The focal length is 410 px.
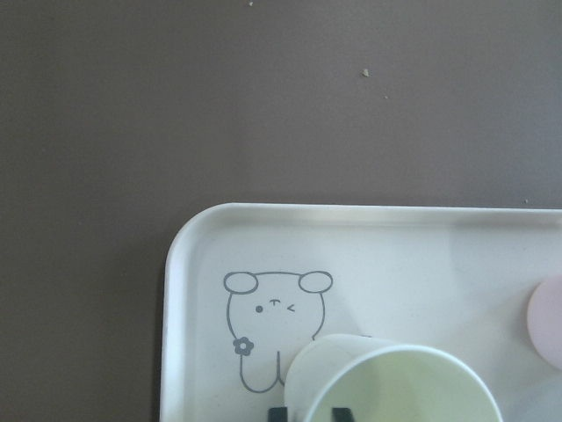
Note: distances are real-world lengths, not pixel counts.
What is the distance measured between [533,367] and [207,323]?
0.190 meters

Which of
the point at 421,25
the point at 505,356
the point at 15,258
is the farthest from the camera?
the point at 421,25

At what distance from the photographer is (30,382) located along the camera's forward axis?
20.1cm

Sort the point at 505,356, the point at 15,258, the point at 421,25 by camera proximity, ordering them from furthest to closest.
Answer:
the point at 421,25 → the point at 505,356 → the point at 15,258

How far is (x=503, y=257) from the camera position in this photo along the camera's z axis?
244 millimetres

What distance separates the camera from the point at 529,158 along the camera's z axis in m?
0.256

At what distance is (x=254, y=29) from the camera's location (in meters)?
0.241

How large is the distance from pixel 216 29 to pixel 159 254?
133 mm

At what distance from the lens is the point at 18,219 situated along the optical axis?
0.688 feet

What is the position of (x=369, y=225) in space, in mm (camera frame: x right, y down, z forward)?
(50, 7, 235)

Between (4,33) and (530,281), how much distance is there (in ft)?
1.089

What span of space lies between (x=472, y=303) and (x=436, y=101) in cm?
12.3

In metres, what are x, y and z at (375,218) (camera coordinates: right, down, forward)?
(0.054, 0.003, 0.234)

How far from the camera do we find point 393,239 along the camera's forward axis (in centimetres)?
23.6

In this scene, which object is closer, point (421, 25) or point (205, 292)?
point (205, 292)

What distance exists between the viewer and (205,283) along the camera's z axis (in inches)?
8.59

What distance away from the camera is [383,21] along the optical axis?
0.834ft

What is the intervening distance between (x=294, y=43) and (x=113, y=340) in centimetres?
19.4

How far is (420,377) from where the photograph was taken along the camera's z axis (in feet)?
0.699

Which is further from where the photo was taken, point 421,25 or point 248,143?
point 421,25

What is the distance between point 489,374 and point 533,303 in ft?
0.166

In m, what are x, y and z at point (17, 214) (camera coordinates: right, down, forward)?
(-0.136, 0.001, 0.210)

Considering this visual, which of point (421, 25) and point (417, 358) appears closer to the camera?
point (417, 358)
